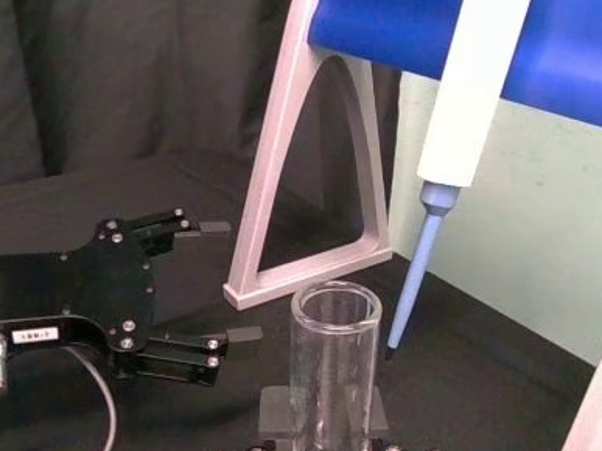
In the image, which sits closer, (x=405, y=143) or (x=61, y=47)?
(x=61, y=47)

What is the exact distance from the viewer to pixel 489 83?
289mm

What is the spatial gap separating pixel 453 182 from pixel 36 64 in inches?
20.68

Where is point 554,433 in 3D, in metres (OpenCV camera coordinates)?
(0.163, 0.133, 0.402)

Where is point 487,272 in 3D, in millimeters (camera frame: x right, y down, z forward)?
(272, 69, 911)

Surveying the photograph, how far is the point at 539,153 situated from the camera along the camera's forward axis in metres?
0.784

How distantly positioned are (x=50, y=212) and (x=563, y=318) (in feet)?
2.164

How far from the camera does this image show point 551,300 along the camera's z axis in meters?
0.841

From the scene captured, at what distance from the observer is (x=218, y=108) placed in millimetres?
788

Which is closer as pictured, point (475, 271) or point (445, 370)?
point (445, 370)

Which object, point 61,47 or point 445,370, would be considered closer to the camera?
point 445,370

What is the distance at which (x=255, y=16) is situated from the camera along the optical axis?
753 millimetres

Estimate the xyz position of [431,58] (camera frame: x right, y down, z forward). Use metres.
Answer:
(0.073, -0.094, 0.343)

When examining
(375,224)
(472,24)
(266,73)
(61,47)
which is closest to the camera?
(472,24)

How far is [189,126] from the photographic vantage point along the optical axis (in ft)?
2.586

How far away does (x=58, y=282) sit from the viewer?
0.302 m

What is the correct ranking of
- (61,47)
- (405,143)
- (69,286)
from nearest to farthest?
1. (69,286)
2. (61,47)
3. (405,143)

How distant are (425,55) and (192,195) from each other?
15.35 inches

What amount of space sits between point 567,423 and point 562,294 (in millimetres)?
453

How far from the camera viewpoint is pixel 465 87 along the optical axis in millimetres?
290

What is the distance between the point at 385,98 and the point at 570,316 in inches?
15.61

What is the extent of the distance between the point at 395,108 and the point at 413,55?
589mm

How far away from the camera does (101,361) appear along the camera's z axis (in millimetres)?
403
